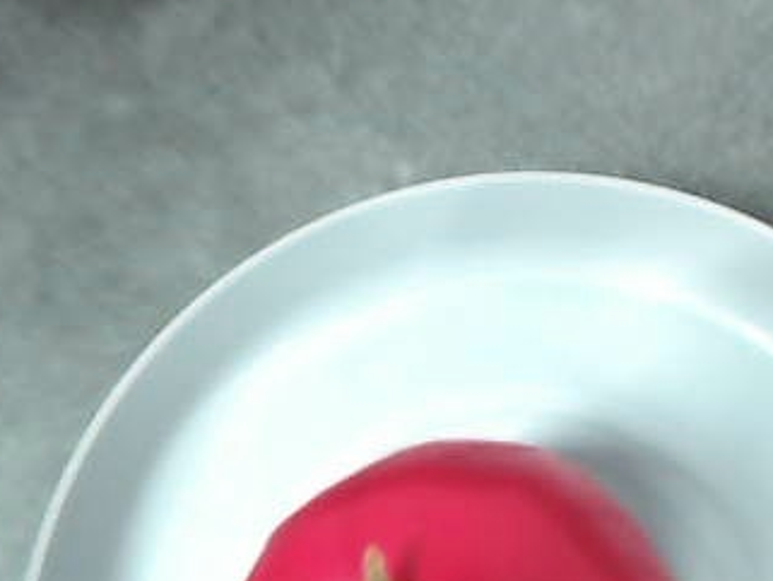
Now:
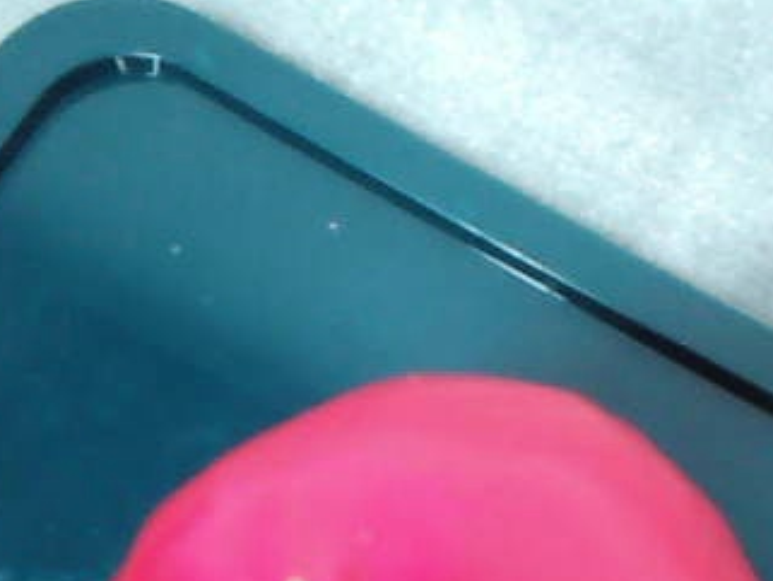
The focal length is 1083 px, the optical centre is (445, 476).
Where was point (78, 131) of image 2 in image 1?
out of view
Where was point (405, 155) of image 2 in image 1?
out of view
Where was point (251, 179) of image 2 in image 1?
out of view
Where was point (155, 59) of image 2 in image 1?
out of view
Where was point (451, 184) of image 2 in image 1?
out of view
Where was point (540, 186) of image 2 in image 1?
out of view
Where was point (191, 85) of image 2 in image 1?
out of view
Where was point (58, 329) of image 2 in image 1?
out of view
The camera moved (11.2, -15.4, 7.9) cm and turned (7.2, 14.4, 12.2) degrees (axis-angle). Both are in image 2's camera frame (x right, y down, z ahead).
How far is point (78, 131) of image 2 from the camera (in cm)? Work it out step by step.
Match in image 1: out of view, so can't triangulate
Estimated depth ≈ 18.0 cm
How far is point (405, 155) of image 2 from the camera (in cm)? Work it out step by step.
Match in image 1: out of view, so can't triangulate
Estimated depth ≈ 17.5 cm
